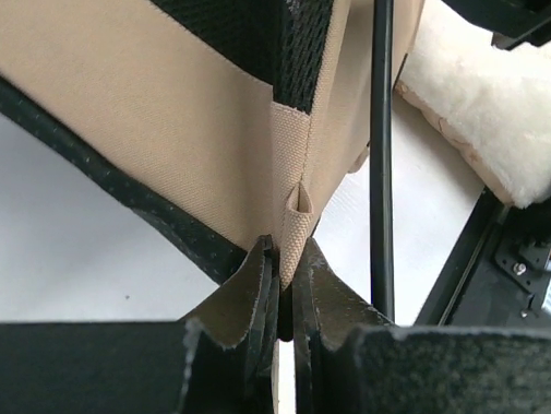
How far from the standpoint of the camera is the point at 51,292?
35.9 centimetres

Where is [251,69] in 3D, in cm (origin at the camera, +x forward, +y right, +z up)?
(16.7, -0.9, 5.4)

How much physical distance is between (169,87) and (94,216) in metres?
0.261

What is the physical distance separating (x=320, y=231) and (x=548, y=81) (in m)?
0.330

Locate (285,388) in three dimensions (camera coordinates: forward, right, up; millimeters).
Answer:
(389, 9, -163)

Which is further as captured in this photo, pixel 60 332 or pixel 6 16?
pixel 6 16

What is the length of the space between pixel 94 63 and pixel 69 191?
0.838 feet

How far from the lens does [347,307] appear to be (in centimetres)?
8.5

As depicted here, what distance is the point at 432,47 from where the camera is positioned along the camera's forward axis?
49.0 cm

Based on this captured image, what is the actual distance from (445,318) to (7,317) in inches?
16.69

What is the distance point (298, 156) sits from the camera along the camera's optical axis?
4.94 inches

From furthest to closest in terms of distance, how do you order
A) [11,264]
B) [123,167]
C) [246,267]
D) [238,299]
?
[11,264] → [123,167] → [246,267] → [238,299]

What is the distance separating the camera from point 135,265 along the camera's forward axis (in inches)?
15.25

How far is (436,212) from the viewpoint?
519 millimetres

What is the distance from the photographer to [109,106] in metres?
0.166

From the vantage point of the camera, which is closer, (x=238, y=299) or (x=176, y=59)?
(x=238, y=299)

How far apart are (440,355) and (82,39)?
0.180 metres

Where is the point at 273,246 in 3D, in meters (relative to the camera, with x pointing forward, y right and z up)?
(0.131, -0.001, -0.012)

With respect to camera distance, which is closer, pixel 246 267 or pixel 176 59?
pixel 246 267

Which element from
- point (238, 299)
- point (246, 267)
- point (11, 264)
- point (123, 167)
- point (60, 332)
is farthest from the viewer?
point (11, 264)

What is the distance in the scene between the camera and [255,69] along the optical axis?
16.6 centimetres

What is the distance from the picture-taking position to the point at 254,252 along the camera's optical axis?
0.125m

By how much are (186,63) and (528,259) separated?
522 mm
